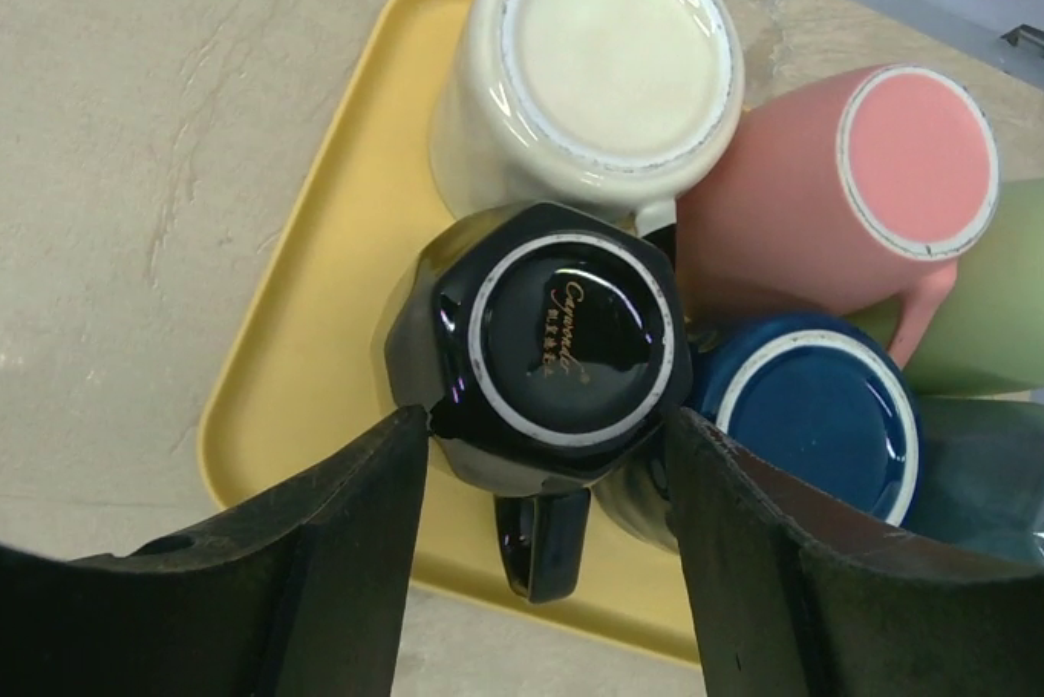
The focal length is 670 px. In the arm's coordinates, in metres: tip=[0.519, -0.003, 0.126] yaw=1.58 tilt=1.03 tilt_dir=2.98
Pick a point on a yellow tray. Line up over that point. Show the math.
Yellow tray: at (302, 394)
Going straight down, the gripper lands at: (542, 456)
Error right in the picture ≈ -0.061 m
Error up in the picture ≈ 0.023 m
Picture right, in the arm's axes = (cos(yaw), sin(yaw)) = (cos(1.58), sin(1.58)) = (-0.009, 1.000)
Picture up, in the arm's axes = (-sin(yaw), cos(yaw)) = (-1.000, -0.009)
Move = error right · picture right + error up · picture up = -0.061 · (-0.009, 1.000) + 0.023 · (-1.000, -0.009) = (-0.022, -0.061) m
Goal = tip + move = (0.519, -0.003) + (-0.022, -0.061) = (0.497, -0.064) m
Length of the move = √((-0.022)² + (-0.061)²) = 0.065 m
Lined up already (within 0.02 m)? 0.065 ≥ 0.02, so no
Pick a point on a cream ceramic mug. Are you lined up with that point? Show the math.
Cream ceramic mug: at (590, 98)
Going straight down, the gripper lands at: (542, 456)
Error right in the picture ≈ 0.016 m
Error up in the picture ≈ 0.096 m
Picture right, in the arm's axes = (cos(yaw), sin(yaw)) = (cos(1.58), sin(1.58)) = (-0.009, 1.000)
Picture up, in the arm's axes = (-sin(yaw), cos(yaw)) = (-1.000, -0.009)
Move = error right · picture right + error up · picture up = 0.016 · (-0.009, 1.000) + 0.096 · (-1.000, -0.009) = (-0.096, 0.015) m
Goal = tip + move = (0.519, -0.003) + (-0.096, 0.015) = (0.423, 0.012) m
Length of the move = √((-0.096)² + 0.015²) = 0.097 m
Lined up (within 0.02 m)? 0.097 ≥ 0.02, so no
